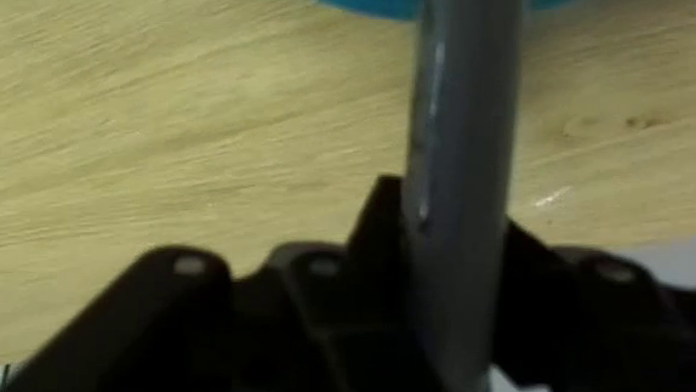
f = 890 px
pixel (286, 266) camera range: 126 mm
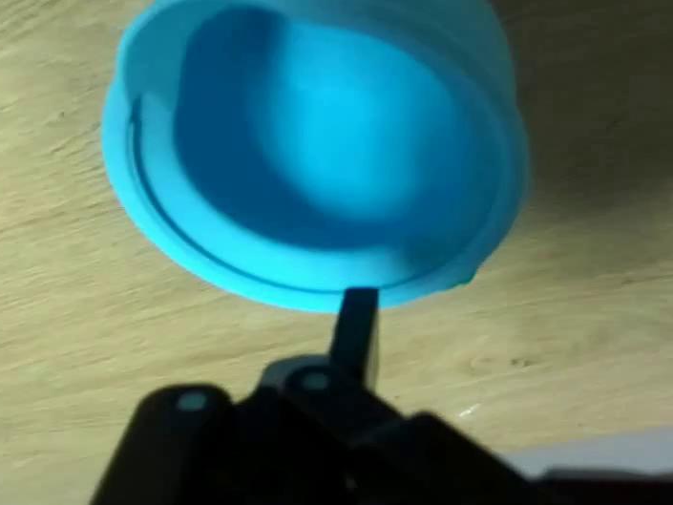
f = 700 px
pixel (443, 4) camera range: 149 mm
